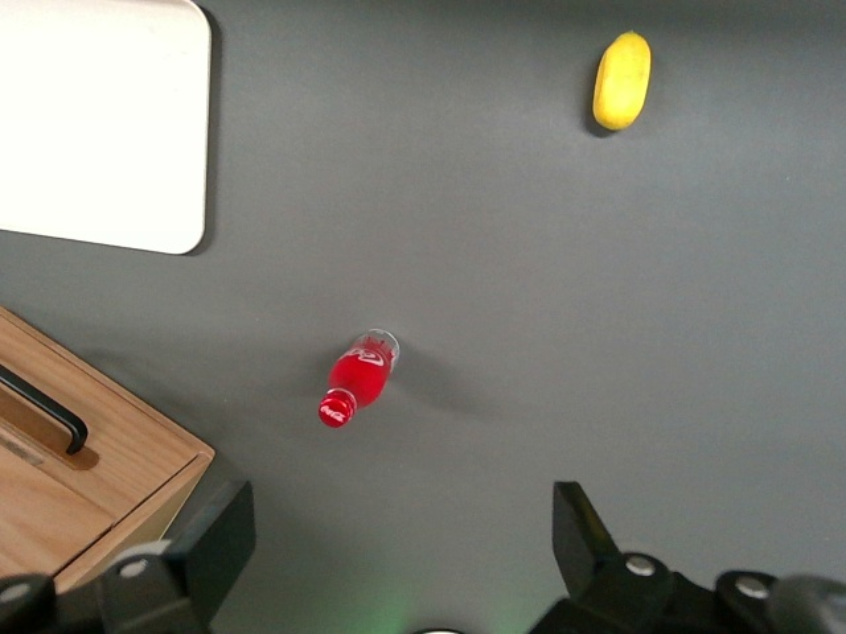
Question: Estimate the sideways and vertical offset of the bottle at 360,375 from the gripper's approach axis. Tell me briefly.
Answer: Shift 5.6 centimetres to the left and 4.1 centimetres down.

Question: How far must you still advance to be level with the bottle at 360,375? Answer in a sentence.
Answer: Only counting the approach direction, the bottle at 360,375 is forward of the fingertip plane by 31.5 centimetres.

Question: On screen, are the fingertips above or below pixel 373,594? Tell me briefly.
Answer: The fingertips appear above pixel 373,594 in the shot.

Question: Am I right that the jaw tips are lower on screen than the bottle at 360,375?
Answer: Yes.

